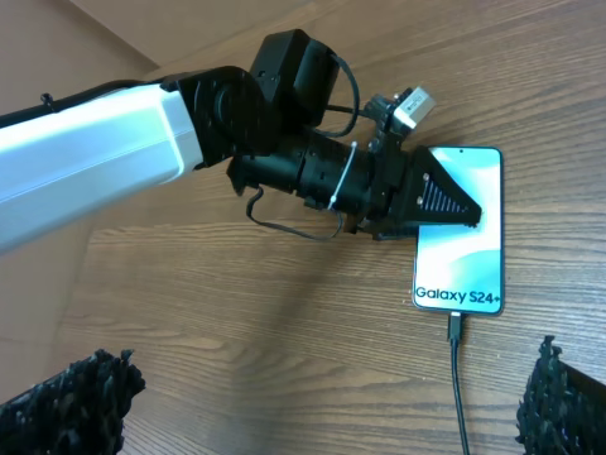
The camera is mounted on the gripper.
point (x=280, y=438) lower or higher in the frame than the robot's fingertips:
lower
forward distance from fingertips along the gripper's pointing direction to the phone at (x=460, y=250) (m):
0.26
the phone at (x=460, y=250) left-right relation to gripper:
right
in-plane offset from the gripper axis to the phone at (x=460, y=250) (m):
right: 0.12, then down: 0.11
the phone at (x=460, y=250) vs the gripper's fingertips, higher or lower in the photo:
higher
